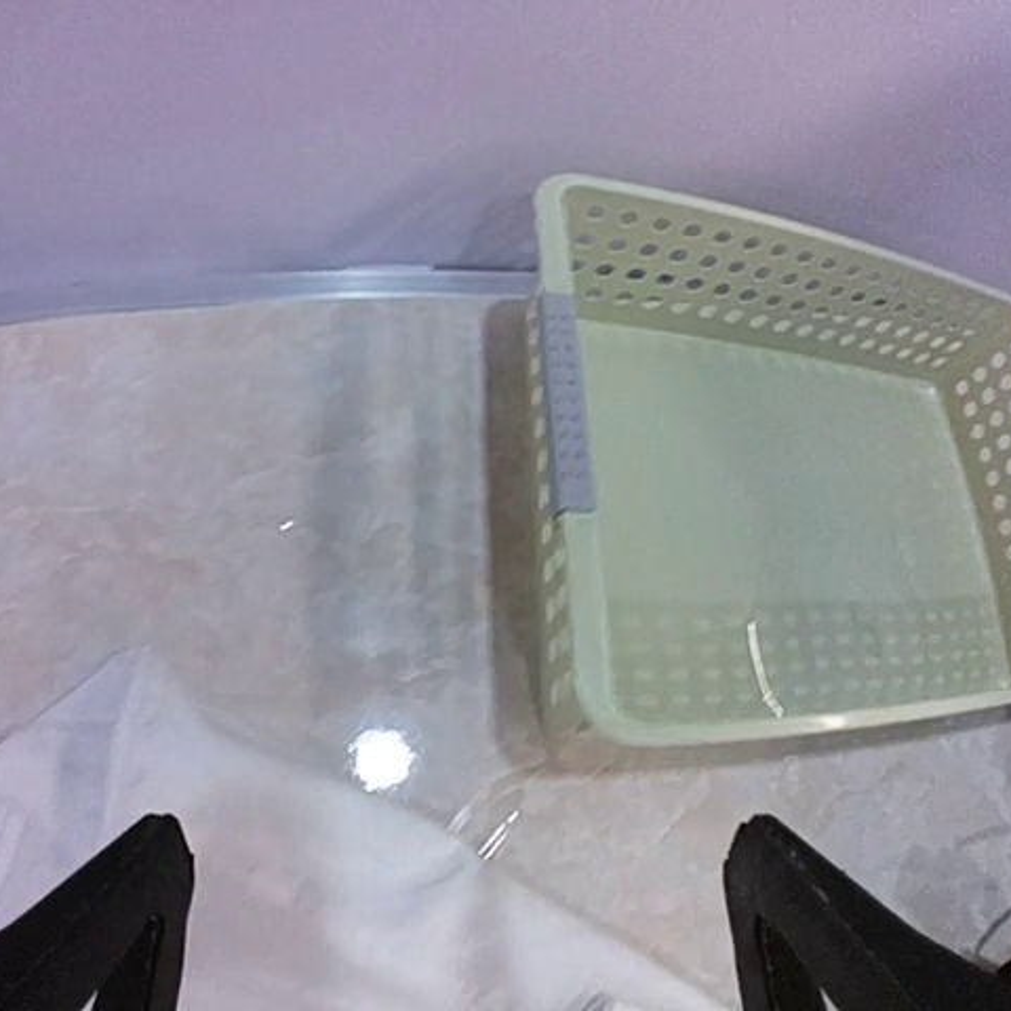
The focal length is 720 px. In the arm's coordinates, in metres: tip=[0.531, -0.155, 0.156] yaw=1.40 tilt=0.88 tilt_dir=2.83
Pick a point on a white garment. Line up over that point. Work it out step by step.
White garment: at (338, 900)
Where the gripper would land: (388, 832)
Error right in the image: about -0.016 m
Error up in the image: about -0.023 m
Image right, in the arm's axes = (cos(yaw), sin(yaw)) = (cos(1.40), sin(1.40)) = (0.170, 0.985)
Image up, in the arm's axes = (-sin(yaw), cos(yaw)) = (-0.985, 0.170)
Move = error right * image right + error up * image up = -0.016 * (0.170, 0.985) + (-0.023) * (-0.985, 0.170) = (0.020, -0.020) m
New position = tip + move = (0.531, -0.155) + (0.020, -0.020) = (0.551, -0.175) m
Length of the move = sqrt(0.020^2 + (-0.020)^2) = 0.028 m
Already lined up (within 0.02 m)? 0.028 >= 0.02, so no
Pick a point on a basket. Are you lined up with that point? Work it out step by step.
Basket: at (801, 542)
Where the gripper would land: (388, 832)
Error right in the image: about 0.186 m
Error up in the image: about 0.119 m
Image right, in the arm's axes = (cos(yaw), sin(yaw)) = (cos(1.40), sin(1.40)) = (0.170, 0.985)
Image up, in the arm's axes = (-sin(yaw), cos(yaw)) = (-0.985, 0.170)
Move = error right * image right + error up * image up = 0.186 * (0.170, 0.985) + 0.119 * (-0.985, 0.170) = (-0.086, 0.203) m
New position = tip + move = (0.531, -0.155) + (-0.086, 0.203) = (0.445, 0.048) m
Length of the move = sqrt((-0.086)^2 + 0.203^2) = 0.220 m
Lined up (within 0.02 m)? 0.220 >= 0.02, so no
